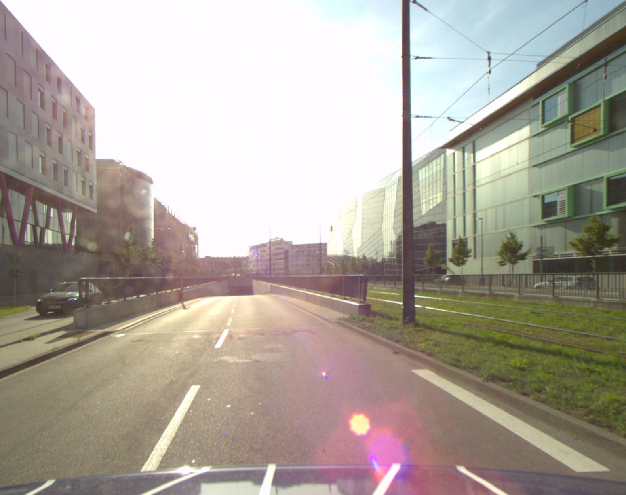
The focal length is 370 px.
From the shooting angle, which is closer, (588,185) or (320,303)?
(320,303)

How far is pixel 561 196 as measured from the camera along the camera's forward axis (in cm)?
4683

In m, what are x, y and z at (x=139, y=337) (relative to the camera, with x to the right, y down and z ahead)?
(-5.39, 2.76, 10.58)

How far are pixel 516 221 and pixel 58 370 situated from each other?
54577 mm

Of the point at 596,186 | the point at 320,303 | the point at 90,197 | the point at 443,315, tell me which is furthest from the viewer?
the point at 90,197

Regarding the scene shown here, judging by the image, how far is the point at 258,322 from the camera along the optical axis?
13.4 meters

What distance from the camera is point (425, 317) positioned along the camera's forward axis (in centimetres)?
1349

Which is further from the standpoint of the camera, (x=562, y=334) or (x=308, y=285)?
(x=308, y=285)

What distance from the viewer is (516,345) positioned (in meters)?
7.83

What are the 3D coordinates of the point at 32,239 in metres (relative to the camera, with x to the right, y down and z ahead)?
(-32.77, -0.90, 39.56)

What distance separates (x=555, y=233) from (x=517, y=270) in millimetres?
7164

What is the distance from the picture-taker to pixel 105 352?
8223 millimetres

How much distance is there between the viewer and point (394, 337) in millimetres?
8920

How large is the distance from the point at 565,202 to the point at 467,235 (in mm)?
18601

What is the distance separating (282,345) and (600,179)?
1715 inches

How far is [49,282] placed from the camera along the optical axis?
39.4m

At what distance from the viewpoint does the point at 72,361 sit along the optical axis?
7.26 metres

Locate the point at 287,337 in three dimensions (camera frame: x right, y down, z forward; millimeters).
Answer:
(-780, 2498, 9976)

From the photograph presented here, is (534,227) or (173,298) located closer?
(173,298)

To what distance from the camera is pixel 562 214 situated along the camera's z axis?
43.9 m

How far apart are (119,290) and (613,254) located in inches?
1722

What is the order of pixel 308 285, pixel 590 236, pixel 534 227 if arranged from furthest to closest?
pixel 534 227, pixel 590 236, pixel 308 285

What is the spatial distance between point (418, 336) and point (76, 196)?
5229 cm
